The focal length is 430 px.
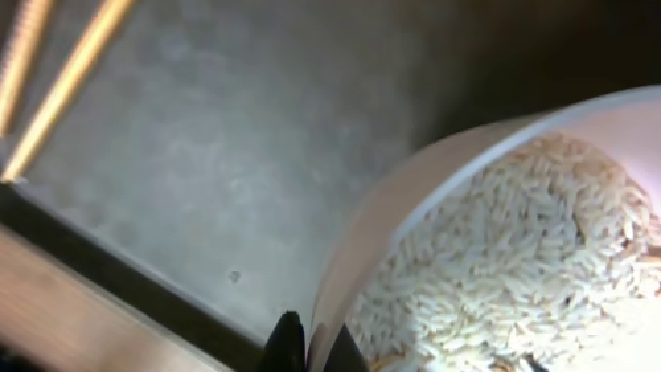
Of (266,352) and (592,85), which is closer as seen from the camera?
(266,352)

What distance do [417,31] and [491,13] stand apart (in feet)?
0.086

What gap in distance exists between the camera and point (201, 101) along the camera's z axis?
17.5 cm

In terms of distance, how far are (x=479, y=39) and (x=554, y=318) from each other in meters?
0.098

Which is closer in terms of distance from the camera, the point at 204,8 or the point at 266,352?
the point at 266,352

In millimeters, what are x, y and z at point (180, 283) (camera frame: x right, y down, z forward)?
(-72, 47, 201)

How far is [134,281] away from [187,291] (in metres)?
0.026

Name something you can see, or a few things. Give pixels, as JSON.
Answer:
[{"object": "whitish rice", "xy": [508, 272]}, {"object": "round white bowl", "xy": [378, 238]}]

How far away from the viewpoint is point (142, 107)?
0.585 ft

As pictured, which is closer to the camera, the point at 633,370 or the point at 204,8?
the point at 633,370

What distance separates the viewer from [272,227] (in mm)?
188

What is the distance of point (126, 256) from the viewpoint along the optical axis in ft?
0.656

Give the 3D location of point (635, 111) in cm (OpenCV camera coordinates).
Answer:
(6.9, -1.7, 10.1)

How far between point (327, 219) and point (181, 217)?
0.218 ft

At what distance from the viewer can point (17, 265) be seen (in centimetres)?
20.8

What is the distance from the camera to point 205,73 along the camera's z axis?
6.76 inches

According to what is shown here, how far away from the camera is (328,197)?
0.182 m

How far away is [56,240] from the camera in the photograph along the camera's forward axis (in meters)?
0.197
